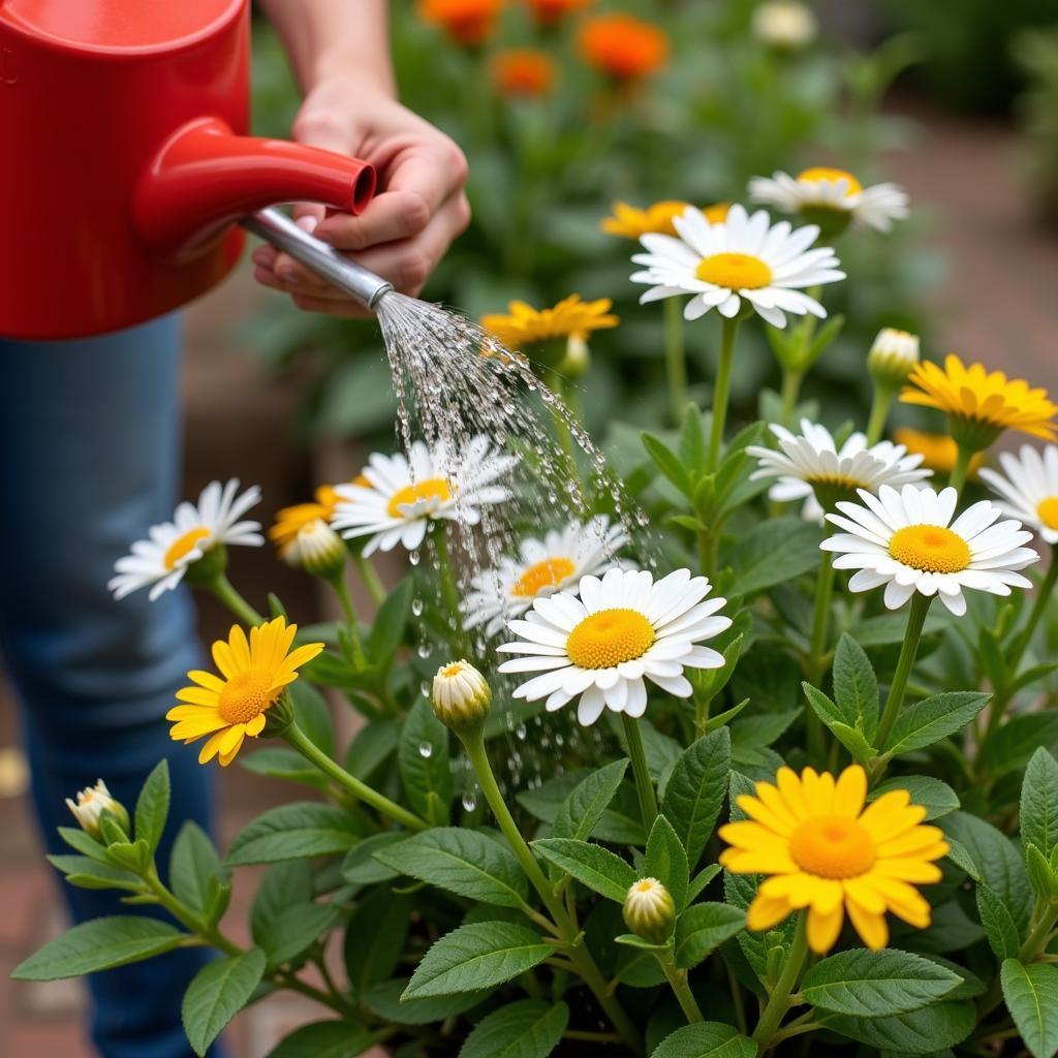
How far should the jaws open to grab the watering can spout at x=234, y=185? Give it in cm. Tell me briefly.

Side to side, the width of the watering can spout at x=234, y=185 is about 4.1 cm.

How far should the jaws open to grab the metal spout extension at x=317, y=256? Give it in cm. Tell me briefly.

Side to side, the width of the metal spout extension at x=317, y=256 is about 1.3 cm.

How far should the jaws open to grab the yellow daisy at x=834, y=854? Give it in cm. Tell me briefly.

Side to side, the width of the yellow daisy at x=834, y=854 is about 7.3 cm.

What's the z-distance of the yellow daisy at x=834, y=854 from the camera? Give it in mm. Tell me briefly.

The yellow daisy at x=834, y=854 sits 751 mm from the camera.

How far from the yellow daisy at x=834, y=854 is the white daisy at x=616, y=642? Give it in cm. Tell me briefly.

Straight-line distance, the white daisy at x=616, y=642 to the yellow daisy at x=834, y=854: 12.5 cm.

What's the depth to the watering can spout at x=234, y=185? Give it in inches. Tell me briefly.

From the viewpoint of this photo, the watering can spout at x=234, y=185 is 38.2 in away.

